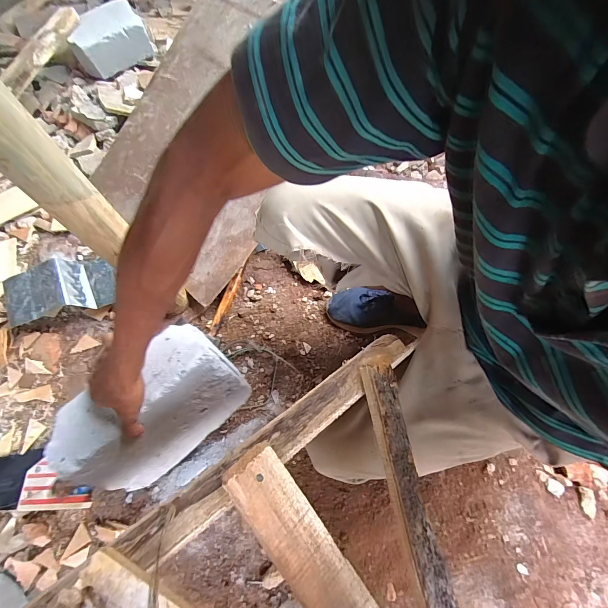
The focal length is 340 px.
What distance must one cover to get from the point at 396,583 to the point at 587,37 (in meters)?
0.752

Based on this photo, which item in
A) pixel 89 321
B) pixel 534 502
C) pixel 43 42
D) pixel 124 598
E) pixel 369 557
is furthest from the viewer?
pixel 43 42

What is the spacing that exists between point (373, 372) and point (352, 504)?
1.121 ft

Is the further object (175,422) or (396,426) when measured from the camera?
(175,422)

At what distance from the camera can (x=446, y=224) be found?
0.475 m

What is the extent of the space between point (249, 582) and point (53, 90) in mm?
1488

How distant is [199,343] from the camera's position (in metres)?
0.493

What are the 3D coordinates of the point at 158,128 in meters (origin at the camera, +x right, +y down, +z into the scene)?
(-0.355, -0.425, 0.813)

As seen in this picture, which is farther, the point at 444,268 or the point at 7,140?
the point at 444,268

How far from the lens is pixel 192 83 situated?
0.791 meters

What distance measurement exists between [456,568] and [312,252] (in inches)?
24.59

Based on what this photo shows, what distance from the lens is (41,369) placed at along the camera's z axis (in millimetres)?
682

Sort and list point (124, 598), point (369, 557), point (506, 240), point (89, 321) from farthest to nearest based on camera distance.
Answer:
1. point (89, 321)
2. point (369, 557)
3. point (124, 598)
4. point (506, 240)

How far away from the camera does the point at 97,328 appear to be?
74.7 centimetres

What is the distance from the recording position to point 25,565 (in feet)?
1.876

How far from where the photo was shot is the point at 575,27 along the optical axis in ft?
0.418

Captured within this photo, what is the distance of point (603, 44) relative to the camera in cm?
12.6

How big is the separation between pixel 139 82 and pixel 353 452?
1213mm

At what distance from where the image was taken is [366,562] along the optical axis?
0.598 metres

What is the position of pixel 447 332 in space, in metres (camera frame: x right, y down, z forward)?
(0.200, 0.041, 0.483)

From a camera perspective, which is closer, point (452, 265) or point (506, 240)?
point (506, 240)

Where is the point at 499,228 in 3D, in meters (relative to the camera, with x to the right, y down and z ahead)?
(0.111, -0.043, 0.199)

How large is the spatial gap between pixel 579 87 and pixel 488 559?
0.763 m
